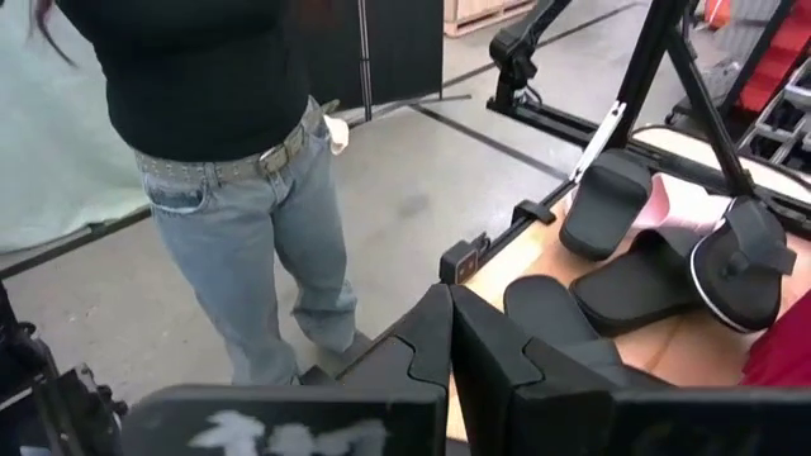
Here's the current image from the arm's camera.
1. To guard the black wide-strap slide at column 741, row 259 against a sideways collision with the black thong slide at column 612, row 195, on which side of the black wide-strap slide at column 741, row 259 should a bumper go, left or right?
left
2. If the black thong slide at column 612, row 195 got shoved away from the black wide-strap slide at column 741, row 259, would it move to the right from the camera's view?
no
